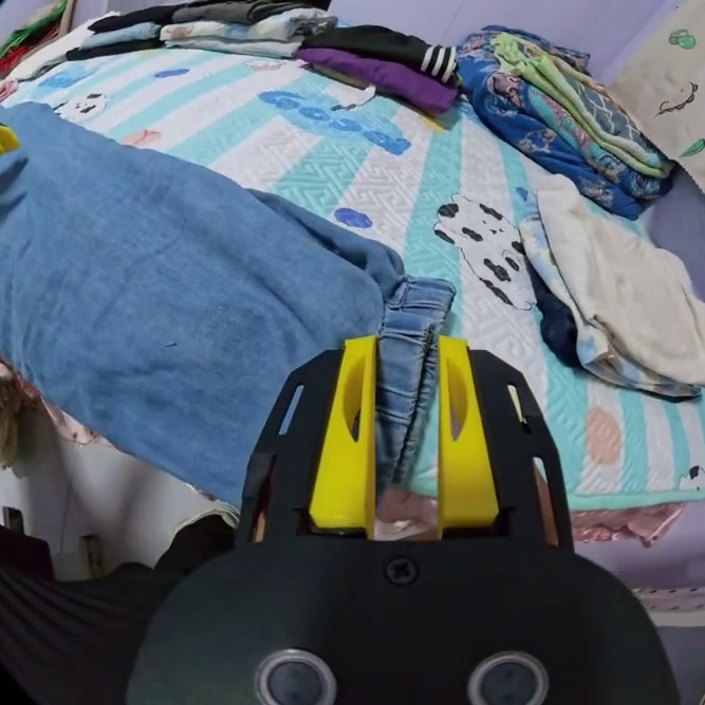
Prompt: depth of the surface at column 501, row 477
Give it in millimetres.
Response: 62 millimetres

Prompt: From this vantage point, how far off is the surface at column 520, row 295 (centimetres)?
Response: 26 centimetres

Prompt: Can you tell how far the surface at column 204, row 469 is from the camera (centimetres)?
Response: 17 centimetres

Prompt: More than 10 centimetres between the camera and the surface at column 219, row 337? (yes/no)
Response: Yes

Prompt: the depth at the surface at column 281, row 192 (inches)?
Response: 10 inches

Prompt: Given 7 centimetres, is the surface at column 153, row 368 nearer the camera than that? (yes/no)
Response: No

